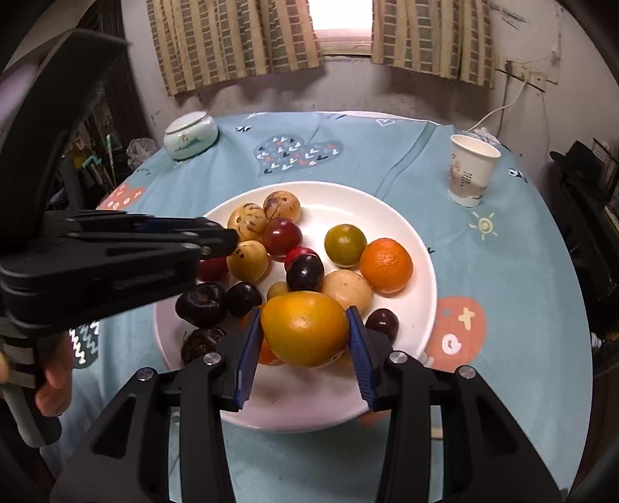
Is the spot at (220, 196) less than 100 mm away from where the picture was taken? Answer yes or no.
No.

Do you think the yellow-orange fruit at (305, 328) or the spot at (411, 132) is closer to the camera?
The yellow-orange fruit at (305, 328).

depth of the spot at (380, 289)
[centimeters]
Approximately 18.4 cm.

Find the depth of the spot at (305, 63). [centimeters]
Approximately 72.6 cm.

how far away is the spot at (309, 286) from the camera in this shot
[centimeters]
Approximately 17.1 cm.

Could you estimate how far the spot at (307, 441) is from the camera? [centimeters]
Approximately 13.3 cm.

